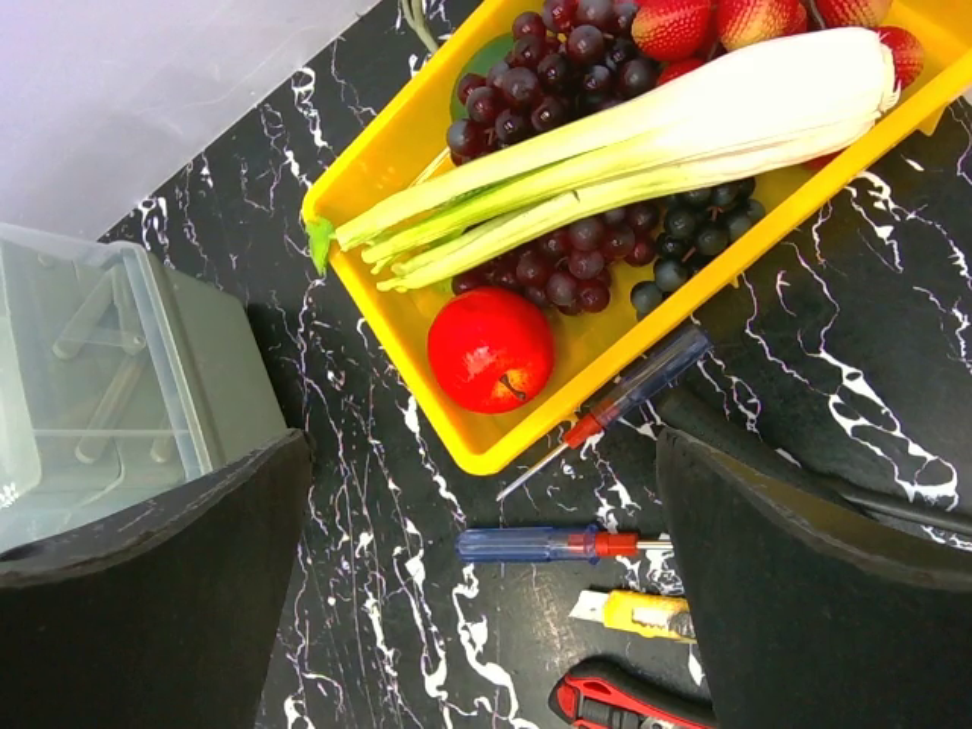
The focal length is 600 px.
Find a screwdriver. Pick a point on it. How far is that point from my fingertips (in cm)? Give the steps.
Where the fingertips would meet: pixel (484, 448), depth ~ 14.9 cm
Screwdriver: pixel (684, 348), depth ~ 35.1 cm
Forward = object depth - fingertip depth = 35.1 - 14.9 = 20.2 cm
Right of the fingertips ~ 11.5 cm
Down from the fingertips ~ -3.3 cm
Distance = sqrt(forward**2 + right**2 + down**2) = sqrt(20.2**2 + 11.5**2 + (-3.3)**2) = 23.5 cm
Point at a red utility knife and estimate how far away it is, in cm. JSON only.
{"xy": [599, 697], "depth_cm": 34.3}
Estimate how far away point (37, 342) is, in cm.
33.9
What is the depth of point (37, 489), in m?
0.303
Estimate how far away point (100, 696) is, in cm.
7.0
